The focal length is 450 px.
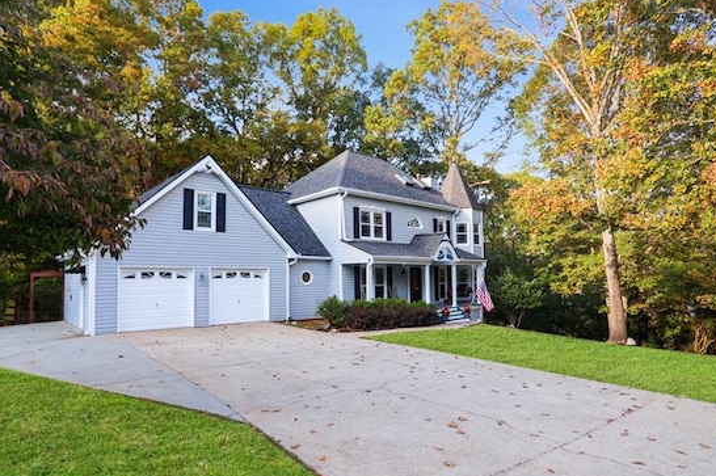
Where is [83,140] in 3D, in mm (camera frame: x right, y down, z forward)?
(-2521, -887, 4136)

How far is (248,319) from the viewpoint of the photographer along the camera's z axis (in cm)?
1578

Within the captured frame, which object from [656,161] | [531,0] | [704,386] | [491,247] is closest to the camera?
[704,386]

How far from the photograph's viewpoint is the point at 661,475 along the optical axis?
3.99 m

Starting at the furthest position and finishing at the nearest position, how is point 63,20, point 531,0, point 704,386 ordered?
point 63,20, point 531,0, point 704,386

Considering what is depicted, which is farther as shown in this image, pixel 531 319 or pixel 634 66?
pixel 531 319

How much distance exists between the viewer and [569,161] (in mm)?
18415

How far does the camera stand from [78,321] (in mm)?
14434

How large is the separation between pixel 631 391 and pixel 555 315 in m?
17.2

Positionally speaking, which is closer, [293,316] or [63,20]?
[293,316]

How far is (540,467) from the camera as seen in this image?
13.5 ft

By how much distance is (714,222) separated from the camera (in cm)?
995

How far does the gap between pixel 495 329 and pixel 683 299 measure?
7769mm

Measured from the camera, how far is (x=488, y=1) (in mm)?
16146

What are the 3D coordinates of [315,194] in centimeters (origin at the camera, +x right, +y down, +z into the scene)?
(-184, -185, 1938)

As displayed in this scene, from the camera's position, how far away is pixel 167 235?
46.4ft

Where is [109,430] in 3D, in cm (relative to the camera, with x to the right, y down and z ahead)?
(-268, 208, 477)

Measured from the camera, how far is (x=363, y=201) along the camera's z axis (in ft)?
63.3

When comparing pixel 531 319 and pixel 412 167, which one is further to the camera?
pixel 412 167

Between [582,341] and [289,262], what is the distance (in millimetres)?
10176

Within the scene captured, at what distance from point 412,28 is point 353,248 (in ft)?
64.1

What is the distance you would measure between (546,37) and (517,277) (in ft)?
35.8

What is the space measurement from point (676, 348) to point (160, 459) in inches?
850
